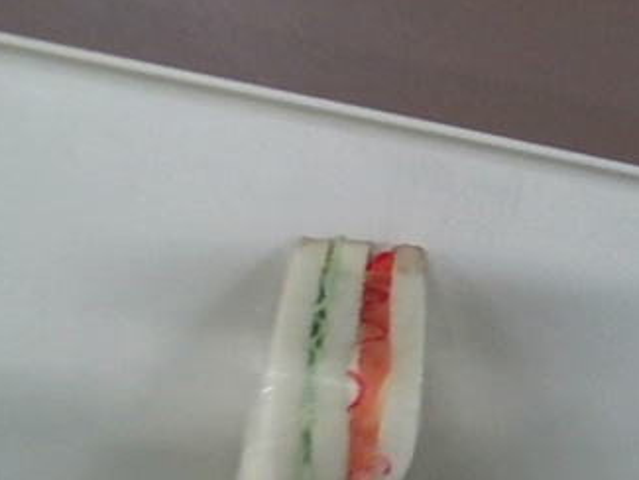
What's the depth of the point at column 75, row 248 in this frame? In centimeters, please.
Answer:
It's roughly 28.5 centimeters from the lens.
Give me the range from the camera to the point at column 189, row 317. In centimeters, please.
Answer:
28.8 centimeters, roughly.
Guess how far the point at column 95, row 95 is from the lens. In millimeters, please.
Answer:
It's 277 millimeters away.
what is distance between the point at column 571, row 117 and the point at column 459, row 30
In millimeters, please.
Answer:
52 millimeters
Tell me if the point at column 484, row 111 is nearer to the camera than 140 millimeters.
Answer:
no
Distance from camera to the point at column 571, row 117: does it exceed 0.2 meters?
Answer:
yes
